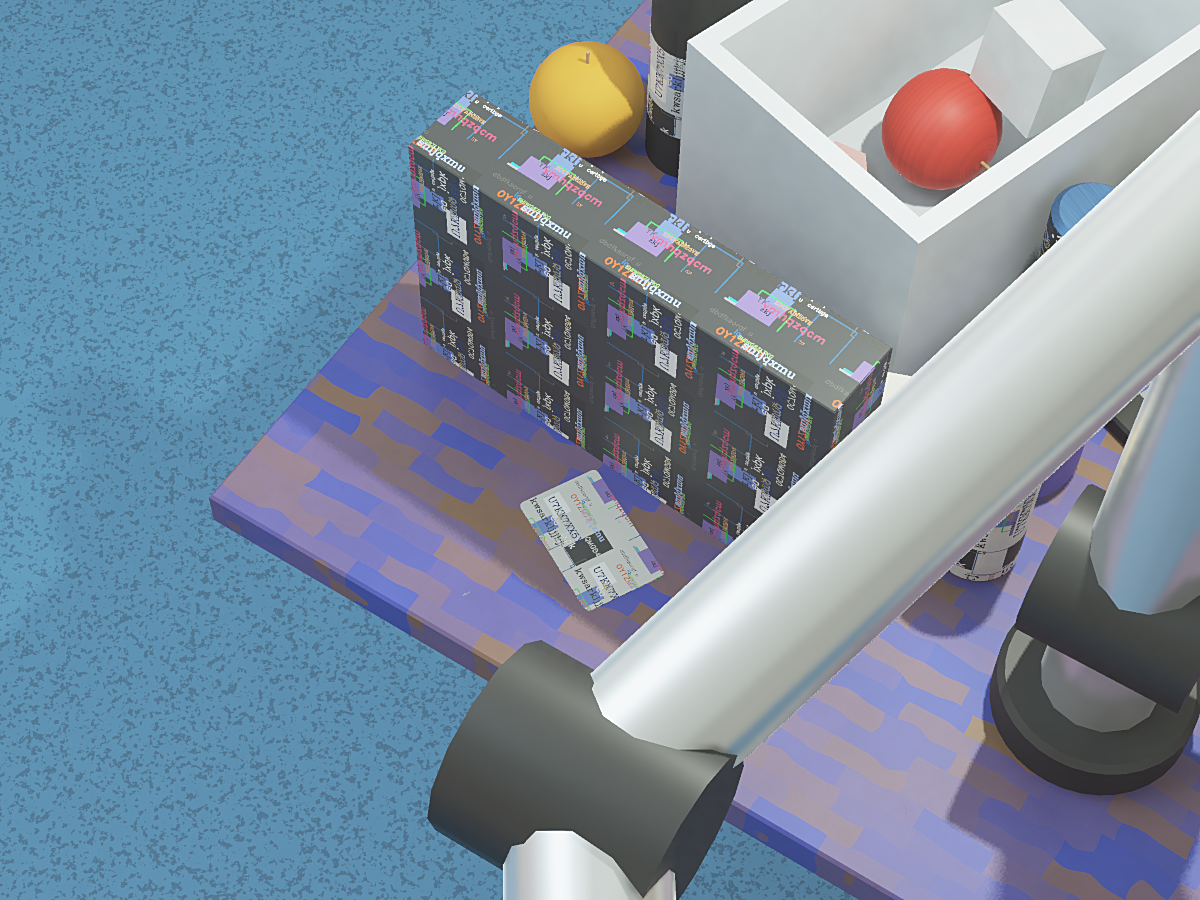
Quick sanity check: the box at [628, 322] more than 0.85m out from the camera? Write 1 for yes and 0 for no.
1
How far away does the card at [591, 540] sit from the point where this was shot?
It's about 1.41m away.
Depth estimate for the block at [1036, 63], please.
Approximately 1.45m.
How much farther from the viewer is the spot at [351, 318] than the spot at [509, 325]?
1.21m farther.
